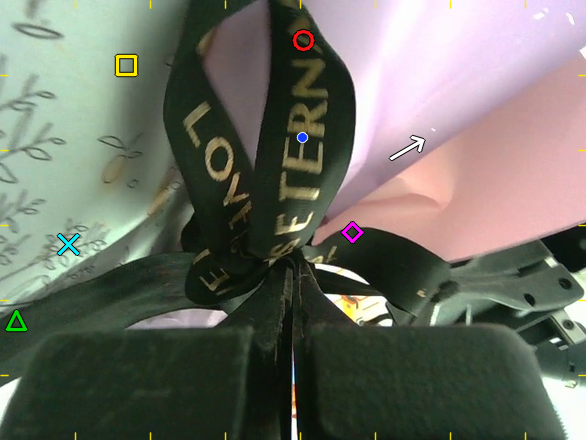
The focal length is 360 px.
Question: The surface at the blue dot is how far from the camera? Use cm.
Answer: 8.4 cm

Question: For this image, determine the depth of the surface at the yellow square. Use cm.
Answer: 7.1 cm

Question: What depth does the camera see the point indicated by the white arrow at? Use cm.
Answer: 14.4 cm

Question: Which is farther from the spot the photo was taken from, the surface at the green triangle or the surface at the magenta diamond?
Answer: the surface at the magenta diamond

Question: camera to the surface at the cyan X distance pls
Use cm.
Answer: 8.6 cm

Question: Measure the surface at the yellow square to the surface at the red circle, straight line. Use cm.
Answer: 3.8 cm

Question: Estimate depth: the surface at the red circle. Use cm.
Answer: 8.0 cm

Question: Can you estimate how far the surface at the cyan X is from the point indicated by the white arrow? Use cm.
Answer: 12.7 cm

